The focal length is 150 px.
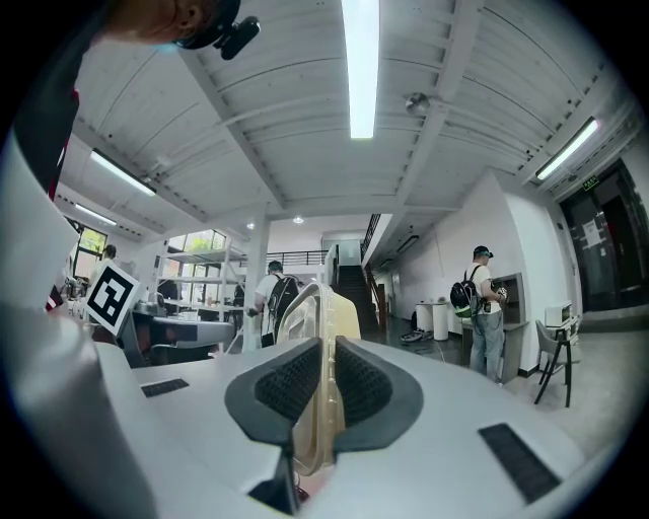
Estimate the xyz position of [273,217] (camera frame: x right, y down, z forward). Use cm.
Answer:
(-109.6, -87.8, 292.3)

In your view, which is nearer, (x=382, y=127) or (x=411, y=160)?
(x=382, y=127)

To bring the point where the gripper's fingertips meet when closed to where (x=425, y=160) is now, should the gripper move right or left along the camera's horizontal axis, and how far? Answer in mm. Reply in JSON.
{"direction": "right", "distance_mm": 1274}

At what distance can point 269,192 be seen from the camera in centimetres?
226.8

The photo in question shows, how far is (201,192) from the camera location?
2324 mm

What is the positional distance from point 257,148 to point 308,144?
0.692 meters

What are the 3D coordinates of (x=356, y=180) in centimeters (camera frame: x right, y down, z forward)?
(46.7, -132.2, 234.0)

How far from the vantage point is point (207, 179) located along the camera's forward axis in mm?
2057

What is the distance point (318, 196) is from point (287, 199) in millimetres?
618

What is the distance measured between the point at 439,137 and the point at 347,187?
1.583 m

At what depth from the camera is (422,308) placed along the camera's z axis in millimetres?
3360

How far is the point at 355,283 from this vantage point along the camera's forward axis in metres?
7.083

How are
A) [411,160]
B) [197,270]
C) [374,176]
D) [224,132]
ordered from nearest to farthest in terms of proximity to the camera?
[224,132], [411,160], [374,176], [197,270]

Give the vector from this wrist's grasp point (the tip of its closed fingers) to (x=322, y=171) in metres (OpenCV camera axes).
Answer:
(-0.069, -1.418, 2.045)

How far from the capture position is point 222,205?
2821 mm

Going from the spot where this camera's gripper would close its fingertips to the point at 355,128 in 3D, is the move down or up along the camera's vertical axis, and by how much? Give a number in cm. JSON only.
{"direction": "up", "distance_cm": 119.2}

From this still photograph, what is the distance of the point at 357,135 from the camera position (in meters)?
1.134

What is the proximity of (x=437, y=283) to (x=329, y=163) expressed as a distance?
3.724 meters

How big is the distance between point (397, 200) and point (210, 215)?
4.133m

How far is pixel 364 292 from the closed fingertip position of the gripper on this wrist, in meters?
6.635

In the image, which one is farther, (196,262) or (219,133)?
(196,262)

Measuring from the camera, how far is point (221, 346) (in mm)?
1769

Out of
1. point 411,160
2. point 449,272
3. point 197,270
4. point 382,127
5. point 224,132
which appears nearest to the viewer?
point 224,132

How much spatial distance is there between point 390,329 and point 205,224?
5.722 metres

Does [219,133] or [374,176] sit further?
[374,176]

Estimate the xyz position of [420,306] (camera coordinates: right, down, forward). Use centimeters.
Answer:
(231.0, 113.9, 343.8)

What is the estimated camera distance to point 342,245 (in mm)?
9632
